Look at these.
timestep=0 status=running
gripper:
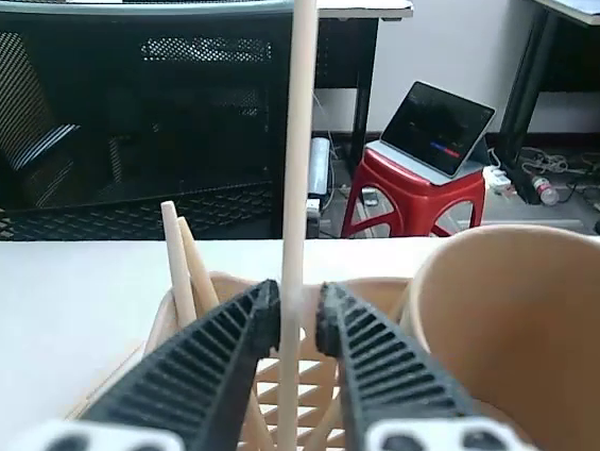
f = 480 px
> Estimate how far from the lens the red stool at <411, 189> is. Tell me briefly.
Maybe 3.7 feet.
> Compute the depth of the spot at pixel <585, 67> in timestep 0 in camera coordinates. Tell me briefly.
5.9 feet, roughly.
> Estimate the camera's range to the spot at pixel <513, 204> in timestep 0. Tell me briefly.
Roughly 6.0 feet.
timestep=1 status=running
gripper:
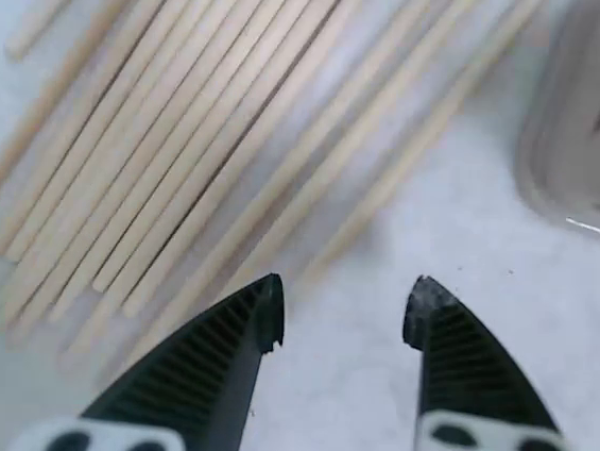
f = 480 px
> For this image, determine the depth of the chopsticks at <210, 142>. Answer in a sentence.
The depth is 0.5 feet.
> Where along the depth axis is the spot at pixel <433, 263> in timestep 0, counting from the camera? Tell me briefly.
Estimated at 0.5 feet.
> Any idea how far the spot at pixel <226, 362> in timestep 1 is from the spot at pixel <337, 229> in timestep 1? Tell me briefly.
Roughly 0.2 feet in a straight line.
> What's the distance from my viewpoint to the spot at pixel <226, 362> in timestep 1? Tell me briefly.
Around 0.3 feet.
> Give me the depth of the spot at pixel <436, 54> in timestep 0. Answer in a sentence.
That's 6.4 feet.
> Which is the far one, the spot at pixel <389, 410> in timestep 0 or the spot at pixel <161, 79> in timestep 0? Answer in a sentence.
My answer is the spot at pixel <161, 79> in timestep 0.
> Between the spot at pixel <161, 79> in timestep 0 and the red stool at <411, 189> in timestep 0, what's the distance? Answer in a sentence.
That's roughly 2.6 feet.
